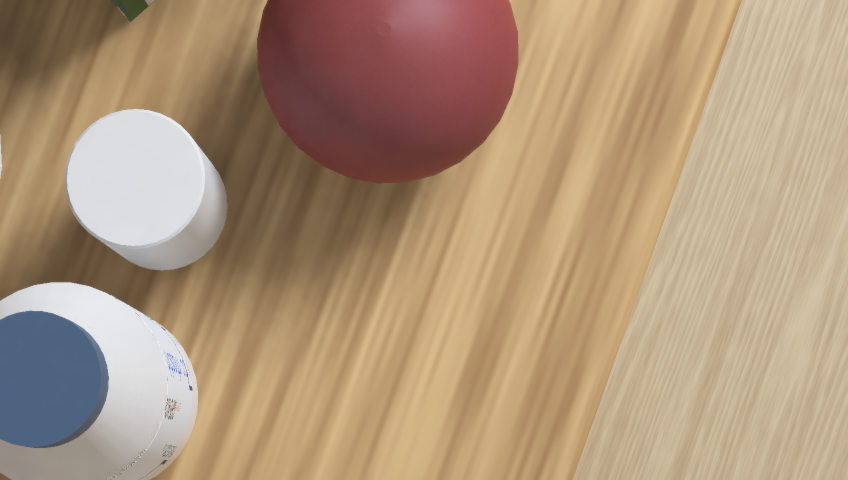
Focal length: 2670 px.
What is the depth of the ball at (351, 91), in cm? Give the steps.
Real size ≈ 6.2 cm
Edge pixels: (264, 91), (512, 91)
Size in pixels = 512 - 264 = 248 px
Distance from the camera = focal length * real size / size in pixels = 2670 * 6.2 / 248 = 66.8 cm
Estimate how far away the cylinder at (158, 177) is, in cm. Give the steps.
Real size ≈ 3.3 cm
Edge pixels: (98, 238), (194, 142)
Size in pixels = sqrt((194 - 98)^2 + (238 - 142)^2) = 136 px
Distance from the camera = focal length * real size / size in pixels = 2670 * 3.3 / 136 = 64.8 cm
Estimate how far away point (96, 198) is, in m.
0.649
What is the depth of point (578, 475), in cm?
151.4
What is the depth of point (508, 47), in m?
0.666
